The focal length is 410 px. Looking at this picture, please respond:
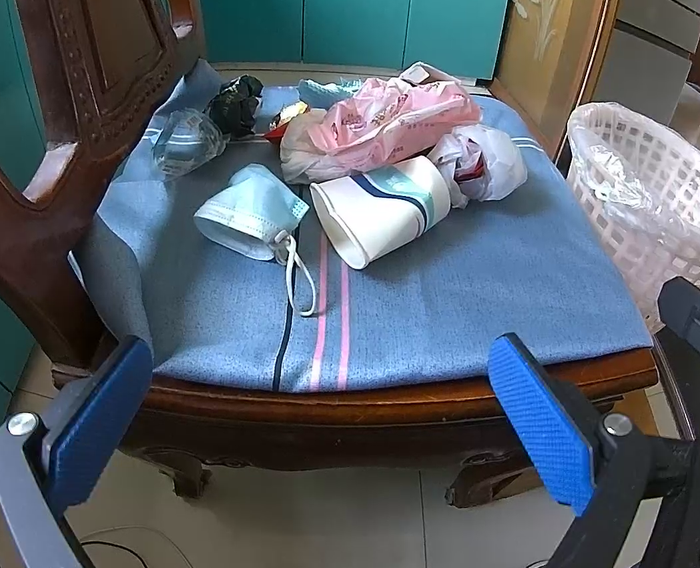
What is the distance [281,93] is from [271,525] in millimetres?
581

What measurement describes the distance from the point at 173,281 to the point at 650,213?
382 millimetres

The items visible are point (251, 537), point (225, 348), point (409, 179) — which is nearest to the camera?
point (225, 348)

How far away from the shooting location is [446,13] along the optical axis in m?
1.335

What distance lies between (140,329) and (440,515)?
53.3 cm

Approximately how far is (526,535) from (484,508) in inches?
3.54

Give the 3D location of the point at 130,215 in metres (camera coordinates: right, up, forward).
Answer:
(-0.176, 0.051, 0.293)

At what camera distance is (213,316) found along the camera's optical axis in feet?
0.802

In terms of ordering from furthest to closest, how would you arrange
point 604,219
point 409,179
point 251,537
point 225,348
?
point 251,537 > point 604,219 > point 409,179 > point 225,348

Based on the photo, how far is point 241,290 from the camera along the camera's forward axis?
0.847 ft

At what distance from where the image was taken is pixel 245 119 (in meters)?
0.355

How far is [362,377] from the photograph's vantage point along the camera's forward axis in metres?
0.216

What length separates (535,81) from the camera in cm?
124.6

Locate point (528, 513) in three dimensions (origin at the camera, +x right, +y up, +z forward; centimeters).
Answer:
(28.6, -37.5, 53.7)

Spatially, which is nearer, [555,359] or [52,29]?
[52,29]

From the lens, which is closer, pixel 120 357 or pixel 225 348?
pixel 120 357

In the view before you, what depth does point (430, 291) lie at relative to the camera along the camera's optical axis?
26.9 centimetres

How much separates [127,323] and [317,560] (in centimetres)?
47.3

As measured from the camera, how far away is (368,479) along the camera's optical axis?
0.575 metres

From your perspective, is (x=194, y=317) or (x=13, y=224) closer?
(x=13, y=224)

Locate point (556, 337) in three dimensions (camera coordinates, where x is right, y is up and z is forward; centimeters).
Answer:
(13.5, -3.8, 24.4)

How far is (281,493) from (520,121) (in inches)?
23.47

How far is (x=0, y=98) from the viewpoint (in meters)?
0.411
